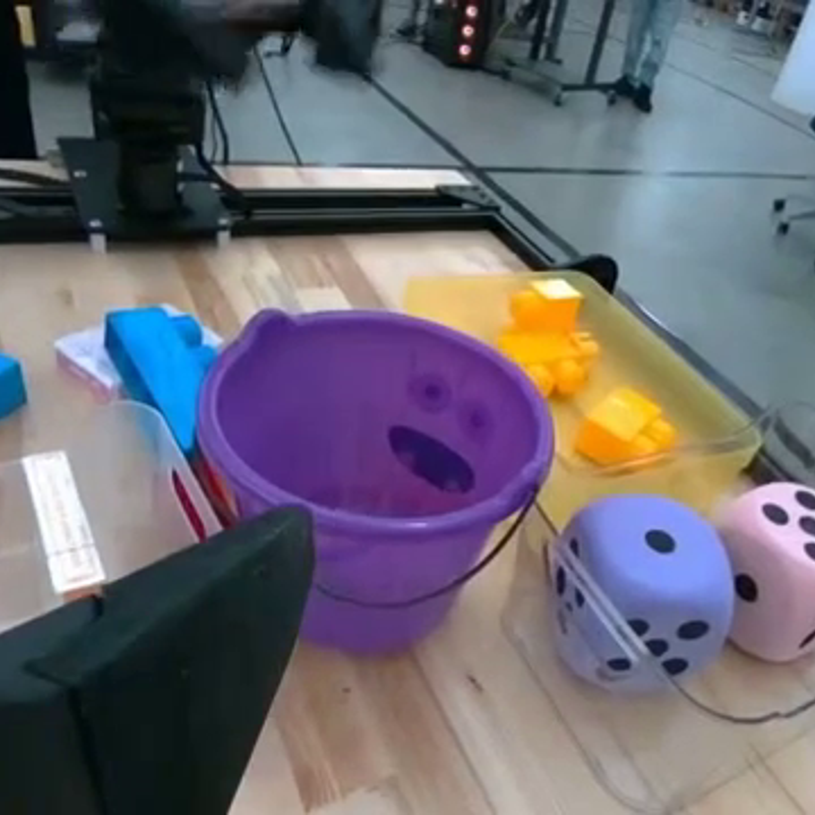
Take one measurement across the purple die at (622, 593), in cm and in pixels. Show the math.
True span ≈ 9.0 cm
Edge pixels: (555, 593), (730, 593)
Span in the image = 730 - 555 = 175 px
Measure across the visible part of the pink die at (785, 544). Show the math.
True span ≈ 10.5 cm
Edge pixels: (782, 482), (791, 659)
Span in the image = sqrt((791 - 782)^2 + (659 - 482)^2) = 177 px
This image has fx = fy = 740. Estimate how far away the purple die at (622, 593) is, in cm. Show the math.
Distance = focal length * true span / span in the image = 740 * 9.0 / 175 = 38.1 cm
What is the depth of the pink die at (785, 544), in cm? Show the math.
Distance = focal length * true span / span in the image = 740 * 10.5 / 177 = 43.9 cm
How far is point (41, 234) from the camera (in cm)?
63.5
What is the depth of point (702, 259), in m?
3.33
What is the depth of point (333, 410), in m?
0.42
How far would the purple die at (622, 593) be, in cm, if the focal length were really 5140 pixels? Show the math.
Distance = focal length * true span / span in the image = 5140 * 9.0 / 175 = 264.3 cm
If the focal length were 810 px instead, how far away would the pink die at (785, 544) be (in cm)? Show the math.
Distance = focal length * true span / span in the image = 810 * 10.5 / 177 = 48.1 cm
